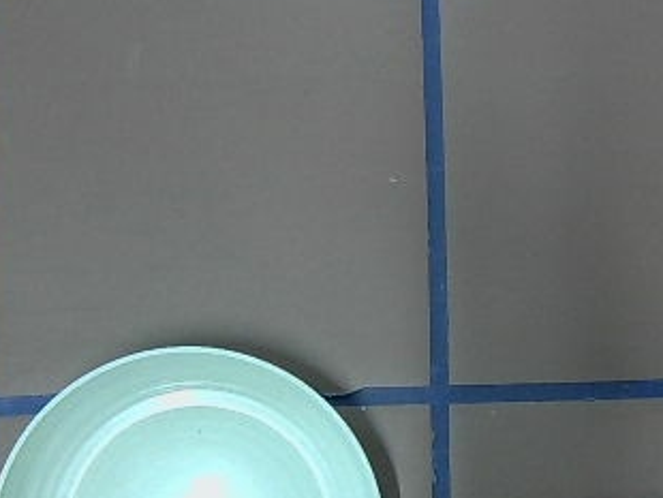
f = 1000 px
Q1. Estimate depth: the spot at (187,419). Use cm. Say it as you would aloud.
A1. Fifty-two centimetres

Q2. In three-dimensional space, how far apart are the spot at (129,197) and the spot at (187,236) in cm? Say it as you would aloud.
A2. Four centimetres

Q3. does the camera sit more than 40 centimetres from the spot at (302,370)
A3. Yes

